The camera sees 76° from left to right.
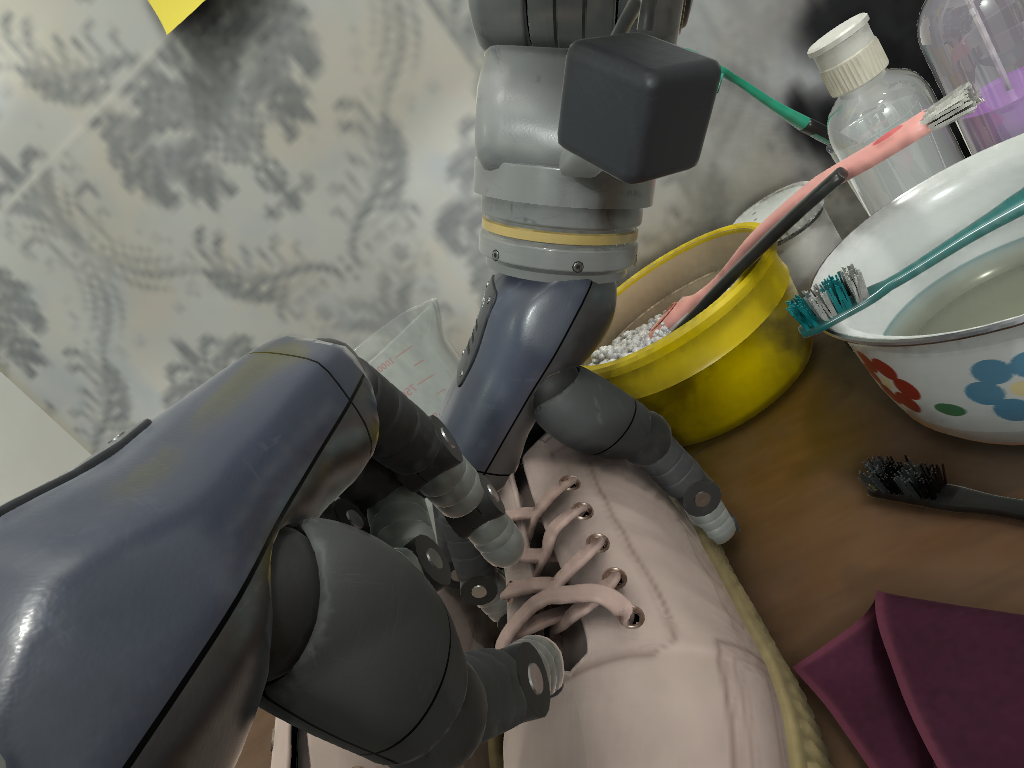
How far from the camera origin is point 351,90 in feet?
1.396

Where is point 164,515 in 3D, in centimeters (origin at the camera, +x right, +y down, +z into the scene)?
(-4.2, 1.6, 7.9)

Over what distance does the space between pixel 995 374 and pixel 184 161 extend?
47.6cm

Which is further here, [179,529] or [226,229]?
[226,229]

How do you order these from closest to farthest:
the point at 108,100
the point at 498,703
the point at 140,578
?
1. the point at 140,578
2. the point at 498,703
3. the point at 108,100

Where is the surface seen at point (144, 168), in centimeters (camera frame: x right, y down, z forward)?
(-25.6, -15.0, 45.4)

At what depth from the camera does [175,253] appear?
0.477m

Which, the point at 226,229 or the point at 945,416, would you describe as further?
the point at 226,229

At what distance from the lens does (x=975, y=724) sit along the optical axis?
0.505ft

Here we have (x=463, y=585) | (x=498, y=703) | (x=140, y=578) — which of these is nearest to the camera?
(x=140, y=578)

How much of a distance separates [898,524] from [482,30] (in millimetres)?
226

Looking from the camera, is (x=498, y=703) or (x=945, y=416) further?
(x=945, y=416)

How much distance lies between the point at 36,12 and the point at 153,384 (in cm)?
26.1

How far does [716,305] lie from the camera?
0.321 metres

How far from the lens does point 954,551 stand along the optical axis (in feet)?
0.714

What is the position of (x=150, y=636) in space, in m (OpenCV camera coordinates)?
(-0.039, 0.027, 0.070)

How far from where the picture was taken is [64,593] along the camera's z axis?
0.067 meters

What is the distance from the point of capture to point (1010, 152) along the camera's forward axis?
0.903 feet

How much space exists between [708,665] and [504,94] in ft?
0.600

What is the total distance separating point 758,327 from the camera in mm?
332

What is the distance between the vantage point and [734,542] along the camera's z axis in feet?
0.941

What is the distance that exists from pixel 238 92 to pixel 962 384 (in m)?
0.438

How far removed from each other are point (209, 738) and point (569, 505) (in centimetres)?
16.4
